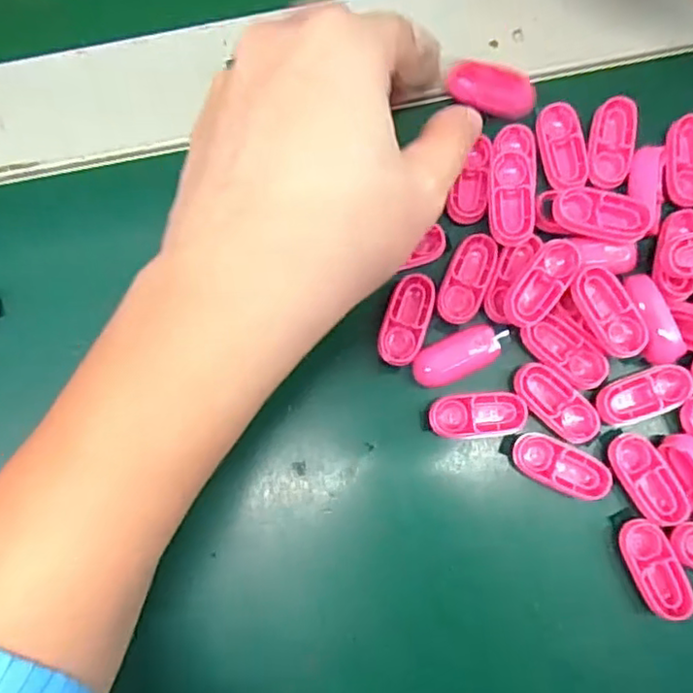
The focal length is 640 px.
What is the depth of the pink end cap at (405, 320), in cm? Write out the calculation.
Edge pixels: (421, 273), (392, 366)
Physical size: about 3.6 cm
Apparent size = sqrt((421 - 392)^2 + (366 - 273)^2) = 97 px
Distance = focal length * physical size / apparent size = 640 * 3.6 / 97 = 23.8 cm
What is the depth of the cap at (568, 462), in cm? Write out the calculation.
Edge pixels: (513, 444), (610, 490)
Physical size: about 3.8 cm
Apparent size = sqrt((610 - 513)^2 + (490 - 444)^2) = 107 px
Distance = focal length * physical size / apparent size = 640 * 3.8 / 107 = 22.7 cm
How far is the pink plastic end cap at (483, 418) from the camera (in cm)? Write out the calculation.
Edge pixels: (427, 420), (528, 411)
Physical size: about 3.7 cm
Apparent size = sqrt((528 - 427)^2 + (420 - 411)^2) = 101 px
Distance = focal length * physical size / apparent size = 640 * 3.7 / 101 = 23.4 cm
